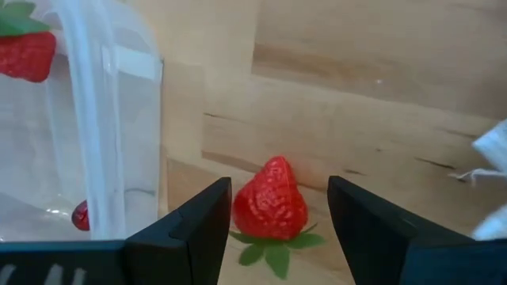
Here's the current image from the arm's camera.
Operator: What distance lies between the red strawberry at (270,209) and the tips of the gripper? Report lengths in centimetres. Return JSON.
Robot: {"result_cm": 1}
